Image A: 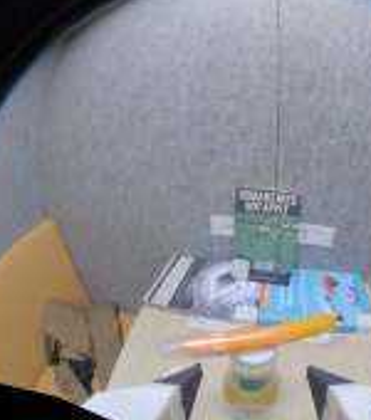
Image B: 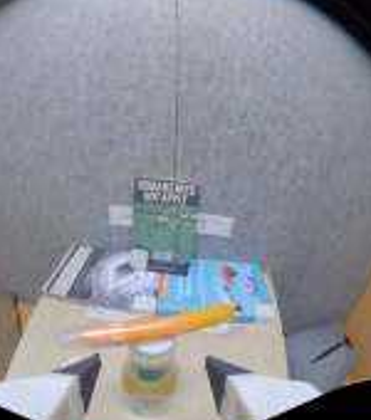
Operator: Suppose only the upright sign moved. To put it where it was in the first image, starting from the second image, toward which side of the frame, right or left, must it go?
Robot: right
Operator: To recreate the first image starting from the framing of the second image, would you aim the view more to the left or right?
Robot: left
